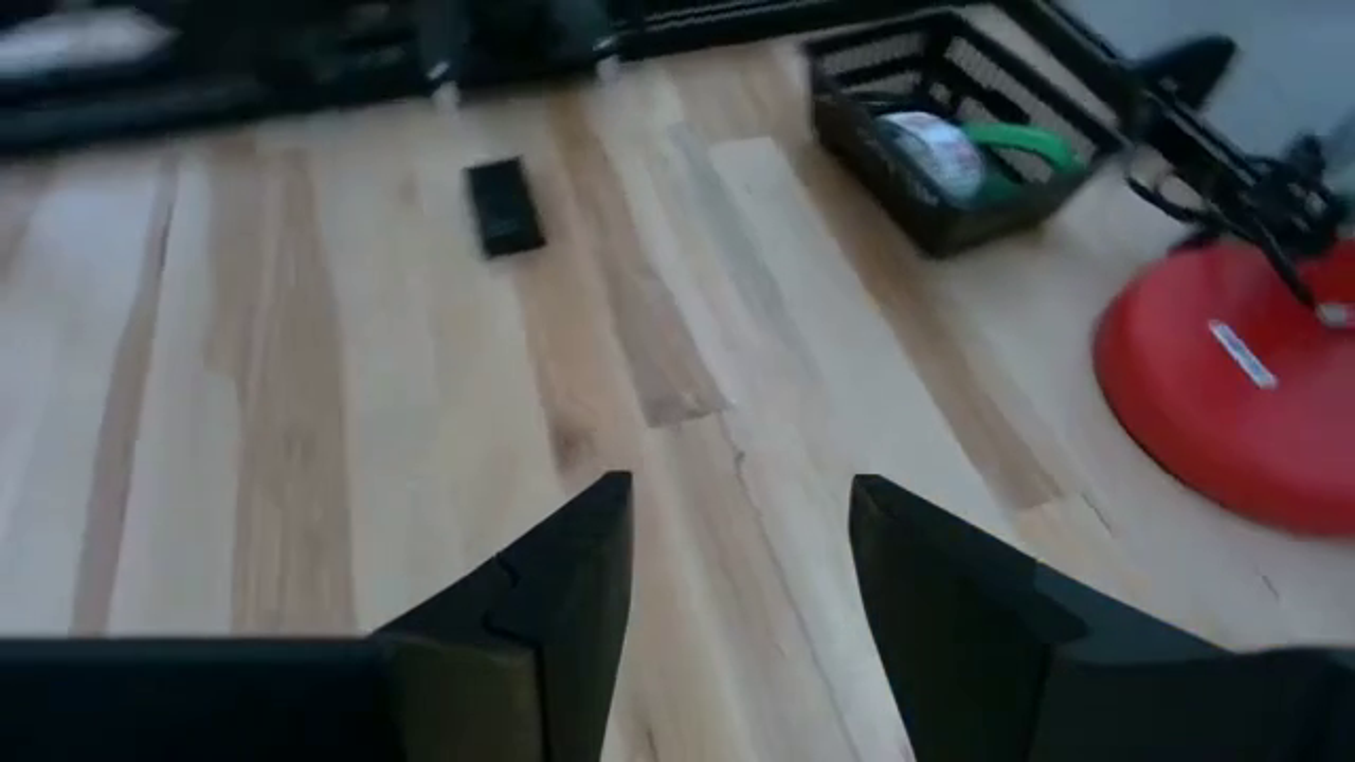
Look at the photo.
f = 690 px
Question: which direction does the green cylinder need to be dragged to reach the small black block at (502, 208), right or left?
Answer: left

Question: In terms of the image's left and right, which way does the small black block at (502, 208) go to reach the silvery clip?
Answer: right

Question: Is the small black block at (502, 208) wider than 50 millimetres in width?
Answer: no

